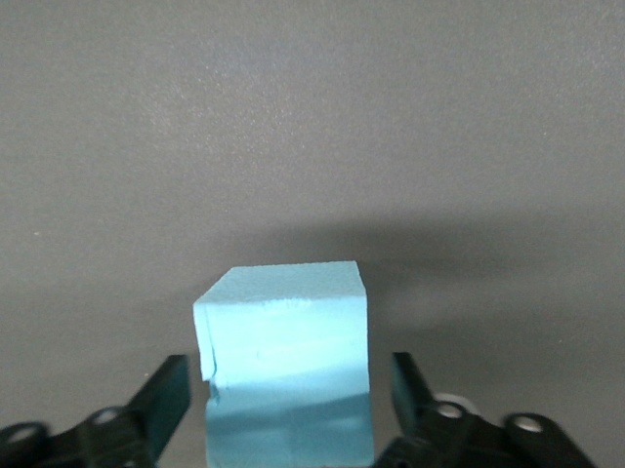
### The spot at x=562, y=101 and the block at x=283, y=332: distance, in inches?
6.2 inches

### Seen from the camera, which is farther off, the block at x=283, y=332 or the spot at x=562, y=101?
The spot at x=562, y=101

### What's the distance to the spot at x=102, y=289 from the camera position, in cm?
18.2 centimetres

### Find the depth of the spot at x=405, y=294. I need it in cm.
17.9 centimetres

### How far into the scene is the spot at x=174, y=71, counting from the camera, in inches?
6.6 inches

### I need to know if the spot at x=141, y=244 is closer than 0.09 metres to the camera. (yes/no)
No

